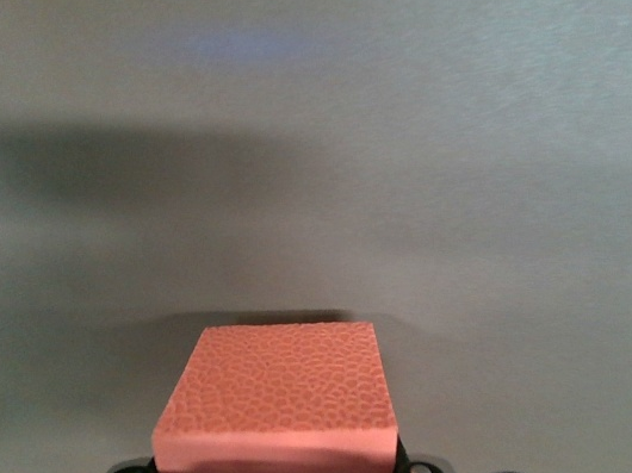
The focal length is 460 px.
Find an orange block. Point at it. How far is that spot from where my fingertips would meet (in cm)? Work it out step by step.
Where the fingertips would meet: at (287, 425), depth ≈ 16.4 cm
Orange block: at (276, 431), depth ≈ 10.5 cm
Forward = object depth − fingertip depth = 10.5 − 16.4 = -5.9 cm
Right of the fingertips ≈ 0.1 cm
Down from the fingertips ≈ -2.0 cm
Total distance = √(forward² + right² + down²) = √((-5.9)² + 0.1² + (-2.0)²) = 6.2 cm
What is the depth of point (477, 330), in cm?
18.3
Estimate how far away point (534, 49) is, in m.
0.151
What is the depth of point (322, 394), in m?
0.119
